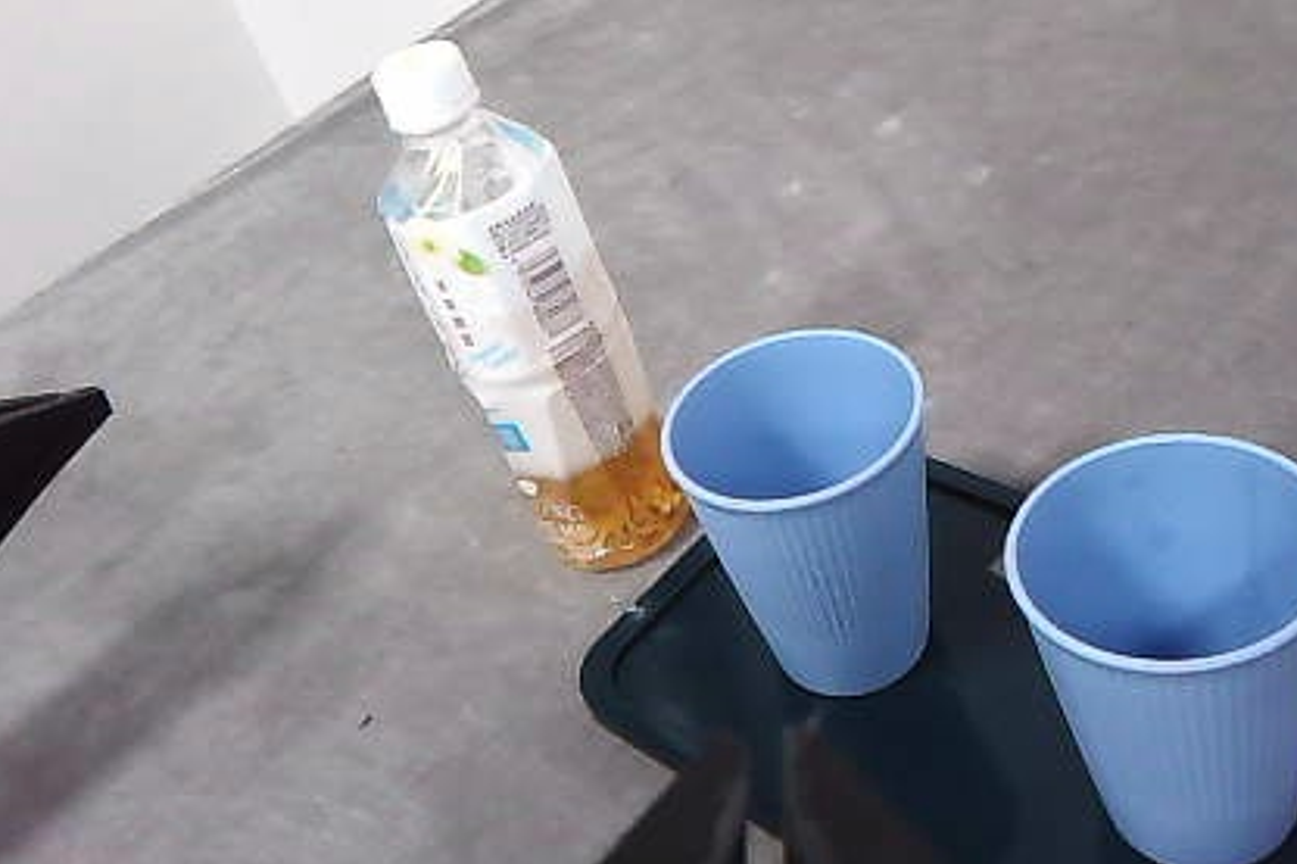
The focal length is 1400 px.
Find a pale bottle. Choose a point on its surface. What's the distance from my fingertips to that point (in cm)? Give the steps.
Where the fingertips would meet: pixel (768, 779), depth ≈ 12.3 cm
Pale bottle: pixel (519, 310), depth ≈ 46.7 cm
Forward = object depth - fingertip depth = 46.7 - 12.3 = 34.4 cm
Right of the fingertips ≈ -8.0 cm
Down from the fingertips ≈ -7.3 cm
Straight-line distance = √(forward² + right² + down²) = √(34.4² + (-8.0)² + (-7.3)²) = 36.1 cm
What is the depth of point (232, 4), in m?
1.464
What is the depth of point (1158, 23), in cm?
76.8
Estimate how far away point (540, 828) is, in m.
0.477
